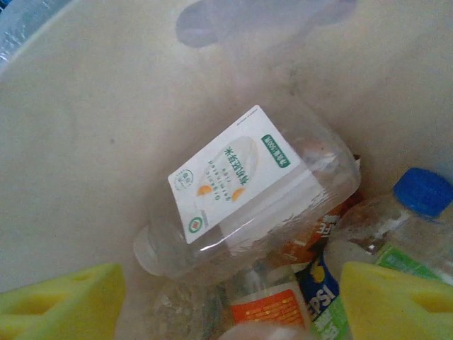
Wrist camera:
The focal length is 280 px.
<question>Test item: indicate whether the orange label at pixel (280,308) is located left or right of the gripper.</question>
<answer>Right.</answer>
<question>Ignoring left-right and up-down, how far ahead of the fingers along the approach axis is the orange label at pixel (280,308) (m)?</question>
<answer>0.064m.</answer>
